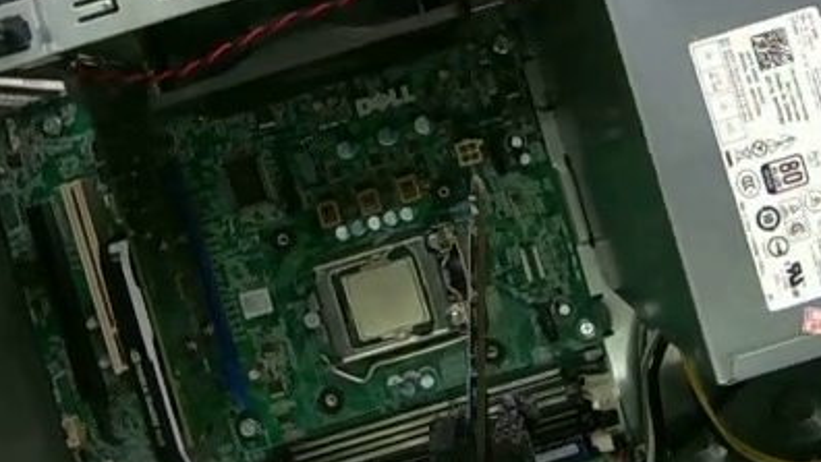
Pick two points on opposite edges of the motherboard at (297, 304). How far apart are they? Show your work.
Real size ≈ 24.3 cm
Opposite edges: (44, 356), (575, 248)
Apparent size = √((575 − 44)² + (356 − 248)²) = 542 px
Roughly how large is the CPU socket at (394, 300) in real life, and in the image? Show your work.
Real size ≈ 5.5 cm
Opposite edges: (326, 321), (445, 285)
Apparent size = √((445 − 326)² + (321 − 285)²) = 124 px
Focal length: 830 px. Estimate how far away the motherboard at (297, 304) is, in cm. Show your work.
Depth = focal length × real size / apparent size = 830 × 24.3 / 542 = 37.2 cm
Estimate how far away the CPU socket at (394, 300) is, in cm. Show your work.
Depth = focal length × real size / apparent size = 830 × 5.5 / 124 = 36.8 cm
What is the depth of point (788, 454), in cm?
37.5
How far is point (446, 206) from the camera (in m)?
0.367
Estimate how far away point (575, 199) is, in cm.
37.3
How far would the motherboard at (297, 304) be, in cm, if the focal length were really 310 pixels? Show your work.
Depth = focal length × real size / apparent size = 310 × 24.3 / 542 = 13.9 cm
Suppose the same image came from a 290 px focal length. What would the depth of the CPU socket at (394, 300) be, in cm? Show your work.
Depth = focal length × real size / apparent size = 290 × 5.5 / 124 = 12.9 cm
